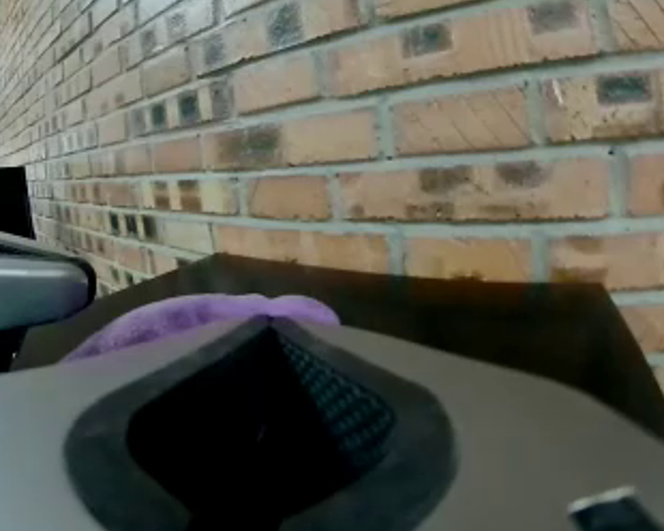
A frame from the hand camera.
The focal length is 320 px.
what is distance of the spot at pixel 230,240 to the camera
about 0.408 m
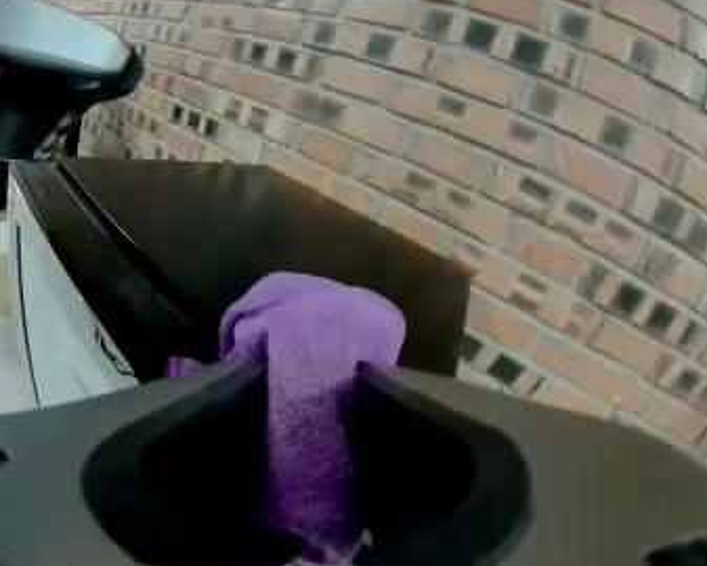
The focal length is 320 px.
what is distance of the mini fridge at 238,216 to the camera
about 0.309 m
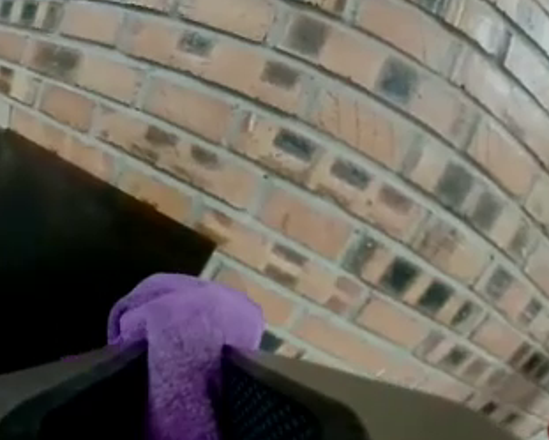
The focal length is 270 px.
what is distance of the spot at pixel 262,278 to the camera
about 0.348 m
